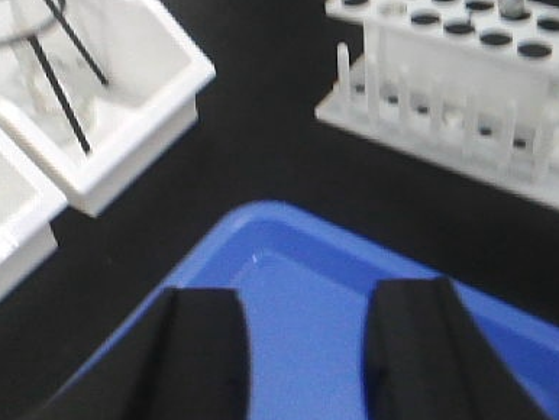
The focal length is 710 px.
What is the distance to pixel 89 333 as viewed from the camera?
48.5cm

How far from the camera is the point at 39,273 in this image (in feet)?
1.72

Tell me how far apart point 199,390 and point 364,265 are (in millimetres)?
373

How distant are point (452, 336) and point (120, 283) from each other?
431 millimetres

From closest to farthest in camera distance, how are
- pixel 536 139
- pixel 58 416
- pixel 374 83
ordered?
pixel 58 416 < pixel 536 139 < pixel 374 83

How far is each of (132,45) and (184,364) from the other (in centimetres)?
52.6

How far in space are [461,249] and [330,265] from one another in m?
0.09

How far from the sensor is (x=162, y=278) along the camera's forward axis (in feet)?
1.66

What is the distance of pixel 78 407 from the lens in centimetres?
8.3

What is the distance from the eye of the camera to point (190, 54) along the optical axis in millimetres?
557

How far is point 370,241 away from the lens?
0.50 metres

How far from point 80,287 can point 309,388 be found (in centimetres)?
18.0

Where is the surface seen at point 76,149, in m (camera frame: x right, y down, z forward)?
(-0.160, -0.048, 0.568)

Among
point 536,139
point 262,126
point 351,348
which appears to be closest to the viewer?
point 351,348

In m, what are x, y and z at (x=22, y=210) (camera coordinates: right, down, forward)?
(-0.167, 0.000, 0.474)

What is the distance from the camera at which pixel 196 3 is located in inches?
28.84

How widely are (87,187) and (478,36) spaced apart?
0.956 ft

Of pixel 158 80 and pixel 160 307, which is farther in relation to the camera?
pixel 158 80

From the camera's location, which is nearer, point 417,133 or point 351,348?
point 351,348

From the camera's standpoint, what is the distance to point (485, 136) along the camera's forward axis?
544 millimetres

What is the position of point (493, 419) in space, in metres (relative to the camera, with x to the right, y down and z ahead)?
(0.025, 0.024, 0.084)

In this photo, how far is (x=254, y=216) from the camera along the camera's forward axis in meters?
0.49

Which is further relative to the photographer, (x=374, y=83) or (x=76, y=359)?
(x=374, y=83)
